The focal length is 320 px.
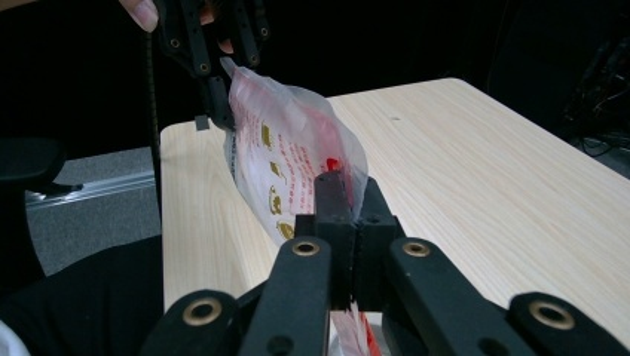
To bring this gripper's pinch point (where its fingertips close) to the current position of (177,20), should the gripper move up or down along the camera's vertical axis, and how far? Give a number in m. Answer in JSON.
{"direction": "up", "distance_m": 0.110}

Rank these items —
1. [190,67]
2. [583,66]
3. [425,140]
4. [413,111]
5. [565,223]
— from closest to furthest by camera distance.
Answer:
[190,67], [565,223], [425,140], [413,111], [583,66]

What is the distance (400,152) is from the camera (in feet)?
1.572

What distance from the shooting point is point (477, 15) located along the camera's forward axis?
1306 millimetres

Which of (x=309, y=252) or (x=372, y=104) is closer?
(x=309, y=252)

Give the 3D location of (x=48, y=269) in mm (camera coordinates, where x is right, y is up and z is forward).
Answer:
(-844, -291, 1016)

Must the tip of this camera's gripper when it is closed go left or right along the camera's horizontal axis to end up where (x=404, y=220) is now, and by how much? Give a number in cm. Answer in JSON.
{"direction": "right", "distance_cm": 9.7}

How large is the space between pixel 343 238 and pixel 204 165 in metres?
0.408

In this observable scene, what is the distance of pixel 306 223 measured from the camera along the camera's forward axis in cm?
9.1

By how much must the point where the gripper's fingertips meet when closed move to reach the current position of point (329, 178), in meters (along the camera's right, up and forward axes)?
(-0.004, 0.006, 0.000)

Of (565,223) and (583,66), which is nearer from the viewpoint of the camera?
(565,223)

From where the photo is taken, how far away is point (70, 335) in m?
0.336

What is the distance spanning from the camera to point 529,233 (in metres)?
0.365

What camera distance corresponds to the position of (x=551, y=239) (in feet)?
1.180

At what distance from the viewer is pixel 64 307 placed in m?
0.357

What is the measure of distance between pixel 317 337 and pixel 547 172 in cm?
51.5

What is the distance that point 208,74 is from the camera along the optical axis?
22.1 centimetres

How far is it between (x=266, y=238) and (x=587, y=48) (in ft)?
4.815

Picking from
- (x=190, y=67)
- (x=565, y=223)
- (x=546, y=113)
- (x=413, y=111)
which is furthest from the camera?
(x=546, y=113)

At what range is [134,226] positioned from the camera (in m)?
1.139

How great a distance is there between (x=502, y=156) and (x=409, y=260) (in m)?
0.483

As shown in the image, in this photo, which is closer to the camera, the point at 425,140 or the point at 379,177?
the point at 379,177

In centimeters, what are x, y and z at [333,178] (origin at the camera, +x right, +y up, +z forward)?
(0.7, 0.0, 11.3)

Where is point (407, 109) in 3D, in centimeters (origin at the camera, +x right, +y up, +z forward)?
(16.6, 12.2, 57.4)

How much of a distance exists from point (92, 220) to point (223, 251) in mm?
1077

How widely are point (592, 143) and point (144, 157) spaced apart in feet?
6.641

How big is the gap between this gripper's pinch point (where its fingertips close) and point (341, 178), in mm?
6
